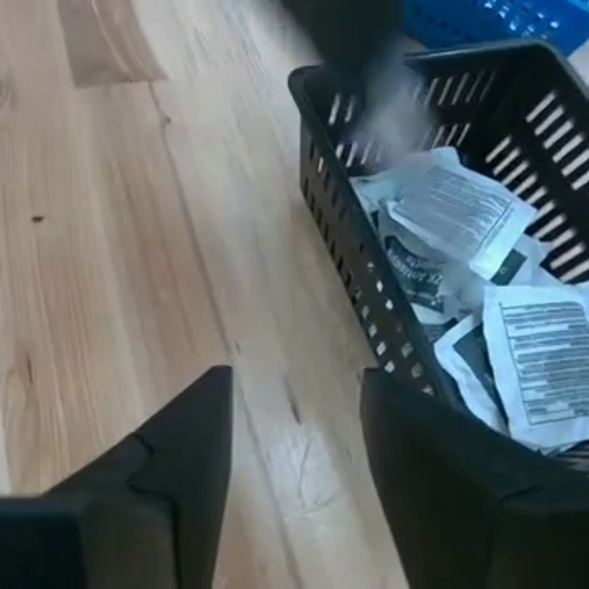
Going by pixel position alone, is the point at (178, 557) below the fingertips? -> Yes
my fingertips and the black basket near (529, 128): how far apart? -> Approx. 16.9 cm
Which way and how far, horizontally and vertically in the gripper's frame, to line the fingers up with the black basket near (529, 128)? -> Right by 10.2 cm / up by 4.4 cm
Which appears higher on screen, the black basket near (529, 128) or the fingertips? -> The black basket near (529, 128)
